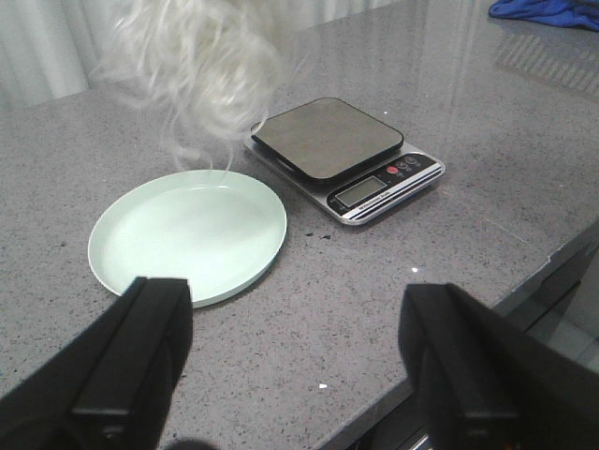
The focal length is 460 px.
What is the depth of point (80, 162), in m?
0.56
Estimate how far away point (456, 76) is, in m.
0.72
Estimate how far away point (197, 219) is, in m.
0.46
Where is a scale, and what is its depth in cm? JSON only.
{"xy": [352, 163], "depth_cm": 48.2}
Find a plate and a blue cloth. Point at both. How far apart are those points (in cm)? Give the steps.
Plate: at (207, 227), depth ≈ 45.5 cm
Blue cloth: at (558, 16), depth ≈ 88.4 cm
Gap in the image plane ≈ 69.9 cm
Depth gap = 88.4 - 45.5 = 42.9 cm
Total distance = √(gap in the image plane² + depth gap²) = √(69.9² + 42.9²) = 82.0 cm
